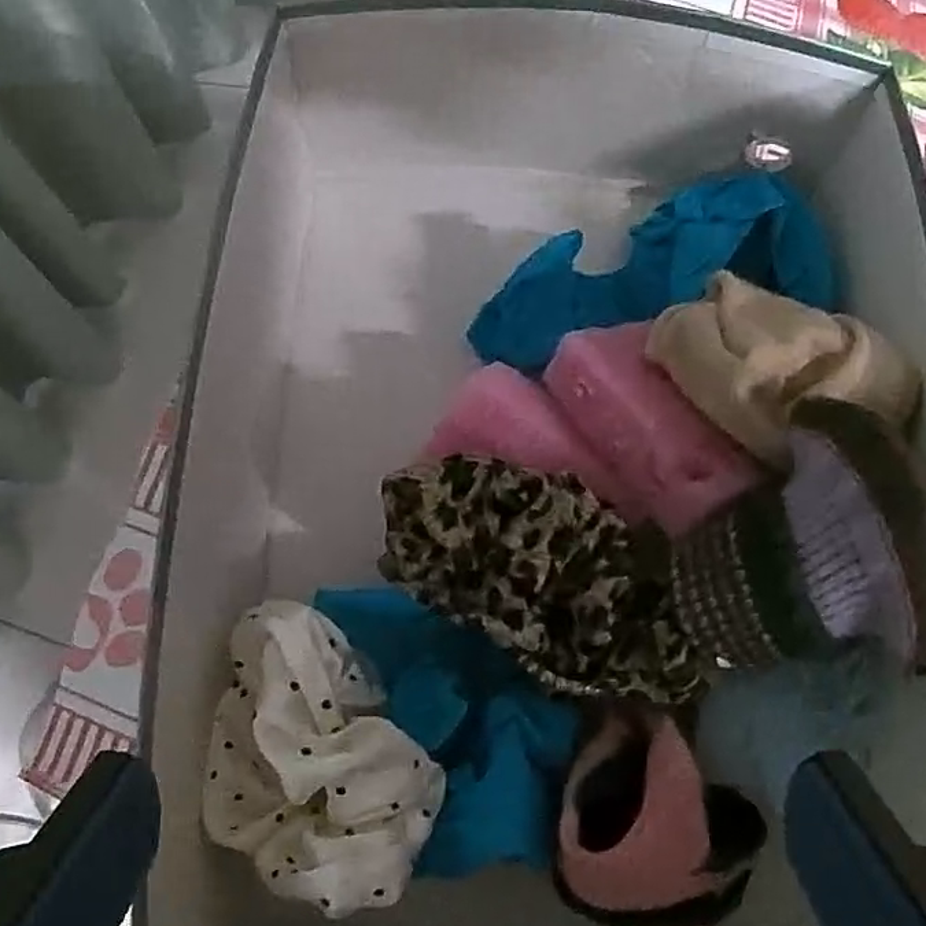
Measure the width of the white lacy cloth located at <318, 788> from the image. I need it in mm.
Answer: 65 mm
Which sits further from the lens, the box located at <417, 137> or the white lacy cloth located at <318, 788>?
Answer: the box
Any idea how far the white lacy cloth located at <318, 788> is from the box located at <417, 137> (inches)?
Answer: 9.2 in
